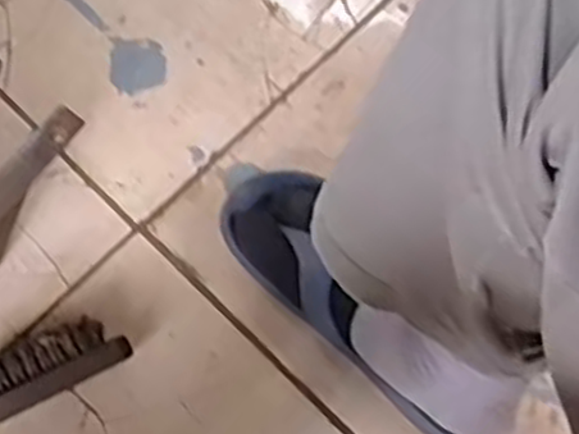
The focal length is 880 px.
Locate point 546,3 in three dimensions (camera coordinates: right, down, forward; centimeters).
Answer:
(8.6, -7.4, 32.1)

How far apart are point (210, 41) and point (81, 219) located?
0.659ft

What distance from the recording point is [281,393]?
0.69 m

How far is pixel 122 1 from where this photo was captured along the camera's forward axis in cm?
76.8

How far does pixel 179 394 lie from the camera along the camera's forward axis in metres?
0.67

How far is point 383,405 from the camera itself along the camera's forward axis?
27.47 inches

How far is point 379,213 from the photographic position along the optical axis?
19.14 inches

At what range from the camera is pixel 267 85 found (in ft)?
2.52

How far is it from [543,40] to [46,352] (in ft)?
1.43

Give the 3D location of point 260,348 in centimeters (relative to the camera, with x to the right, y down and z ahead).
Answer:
(-2.6, 10.3, 69.6)

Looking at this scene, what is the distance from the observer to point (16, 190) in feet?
1.88

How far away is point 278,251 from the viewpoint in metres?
0.68

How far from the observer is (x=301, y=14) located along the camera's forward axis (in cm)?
79.5

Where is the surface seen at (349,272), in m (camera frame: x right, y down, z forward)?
(0.033, 0.033, 0.540)
